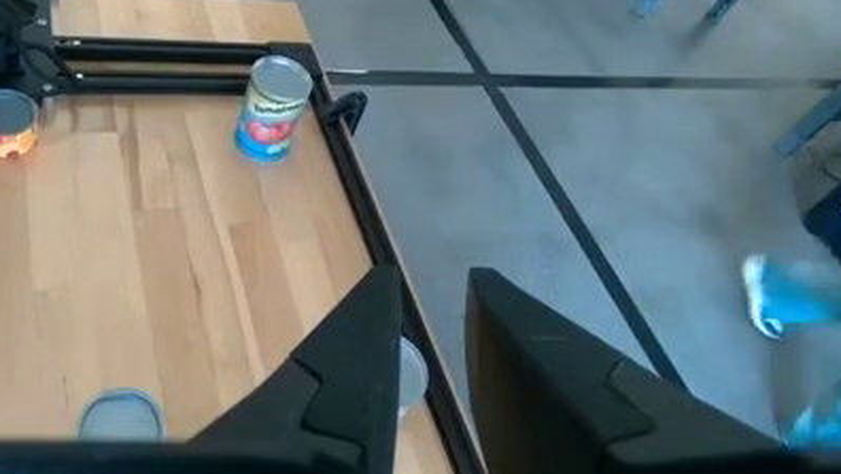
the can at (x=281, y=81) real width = 2.4 in
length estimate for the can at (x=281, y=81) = 4.6 in
